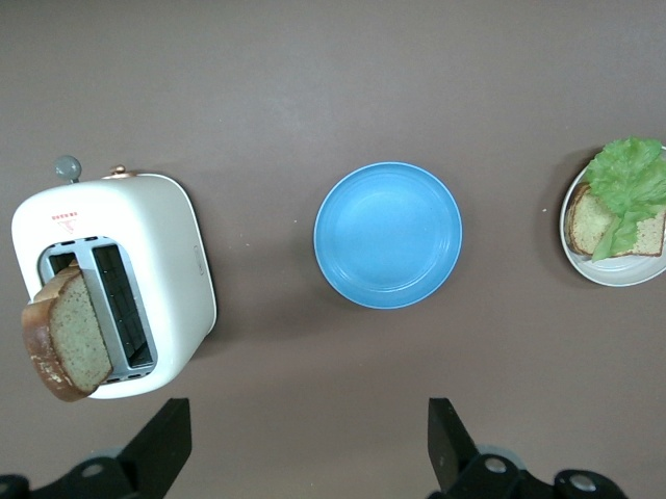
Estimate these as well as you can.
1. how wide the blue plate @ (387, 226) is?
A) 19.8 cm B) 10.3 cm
A
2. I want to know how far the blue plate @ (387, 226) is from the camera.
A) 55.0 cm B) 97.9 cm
A
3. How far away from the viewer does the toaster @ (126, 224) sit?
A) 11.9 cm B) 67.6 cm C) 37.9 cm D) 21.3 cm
C
